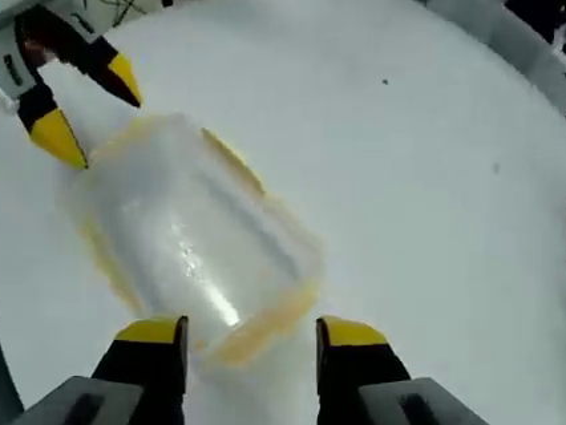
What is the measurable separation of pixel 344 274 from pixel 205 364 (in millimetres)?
131

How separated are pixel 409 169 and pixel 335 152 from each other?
8.8 centimetres

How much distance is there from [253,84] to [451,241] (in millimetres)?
299

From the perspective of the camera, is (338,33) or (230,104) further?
(338,33)

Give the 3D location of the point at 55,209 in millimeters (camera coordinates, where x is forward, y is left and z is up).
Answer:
(226, 238, 0)

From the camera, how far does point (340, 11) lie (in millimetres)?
510

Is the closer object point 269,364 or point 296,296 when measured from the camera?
point 269,364

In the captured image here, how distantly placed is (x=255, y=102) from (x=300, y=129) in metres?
0.067

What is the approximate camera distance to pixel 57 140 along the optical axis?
5.32 inches

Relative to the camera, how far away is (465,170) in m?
0.302

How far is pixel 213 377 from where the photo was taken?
0.179 m

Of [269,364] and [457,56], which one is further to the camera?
[457,56]

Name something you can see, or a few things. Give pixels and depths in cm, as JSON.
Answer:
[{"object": "box", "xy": [195, 231], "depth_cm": 23.3}]

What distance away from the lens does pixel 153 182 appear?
0.251 m

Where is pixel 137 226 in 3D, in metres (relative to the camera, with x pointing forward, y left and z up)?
(0.228, 0.129, -0.014)

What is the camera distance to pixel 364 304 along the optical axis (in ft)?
0.710

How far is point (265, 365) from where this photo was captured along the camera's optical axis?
0.614 ft

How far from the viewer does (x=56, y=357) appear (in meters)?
0.160
